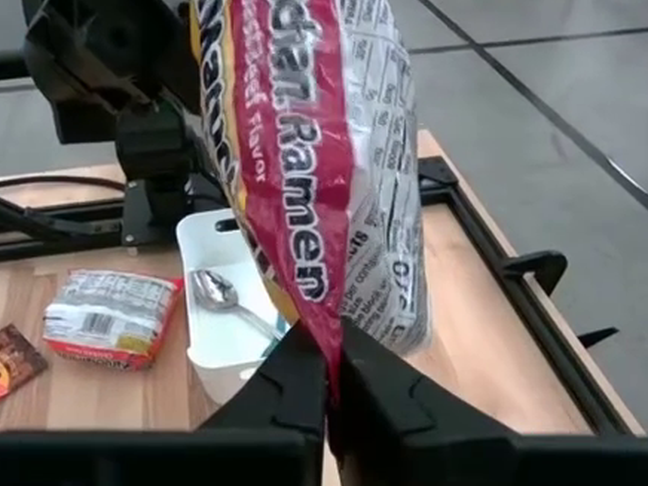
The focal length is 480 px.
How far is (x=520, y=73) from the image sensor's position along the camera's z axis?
288.3 centimetres

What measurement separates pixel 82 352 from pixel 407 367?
0.45 meters

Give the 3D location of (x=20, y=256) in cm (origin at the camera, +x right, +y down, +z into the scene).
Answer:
(-37.3, 1.6, 56.1)

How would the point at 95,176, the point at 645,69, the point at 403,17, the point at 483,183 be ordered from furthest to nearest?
the point at 403,17 → the point at 645,69 → the point at 483,183 → the point at 95,176

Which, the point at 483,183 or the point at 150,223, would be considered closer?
the point at 150,223

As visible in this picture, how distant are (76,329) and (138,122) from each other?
21.5 centimetres

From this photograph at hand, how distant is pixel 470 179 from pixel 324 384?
7.229ft

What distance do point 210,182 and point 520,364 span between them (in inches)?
16.15

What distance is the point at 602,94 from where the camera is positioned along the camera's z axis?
2.74 metres

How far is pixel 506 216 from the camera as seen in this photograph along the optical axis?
2003mm

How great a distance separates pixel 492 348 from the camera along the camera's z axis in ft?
1.67

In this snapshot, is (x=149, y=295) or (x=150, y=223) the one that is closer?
(x=149, y=295)

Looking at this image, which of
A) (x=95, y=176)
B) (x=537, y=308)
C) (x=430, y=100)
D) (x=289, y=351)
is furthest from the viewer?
(x=430, y=100)

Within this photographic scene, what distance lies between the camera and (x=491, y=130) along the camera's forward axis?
8.032 feet

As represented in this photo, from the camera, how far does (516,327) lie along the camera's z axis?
53.0cm

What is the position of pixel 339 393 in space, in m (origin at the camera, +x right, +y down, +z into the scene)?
(0.003, 0.026, 0.085)

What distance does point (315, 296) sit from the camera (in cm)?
9.5

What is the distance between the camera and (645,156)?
7.702 ft

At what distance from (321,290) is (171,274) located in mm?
497

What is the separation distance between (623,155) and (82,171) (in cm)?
241.5

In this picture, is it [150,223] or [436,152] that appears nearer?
[150,223]

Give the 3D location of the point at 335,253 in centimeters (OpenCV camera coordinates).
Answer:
(0.2, 0.2, 9.8)

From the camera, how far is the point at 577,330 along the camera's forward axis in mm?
1626
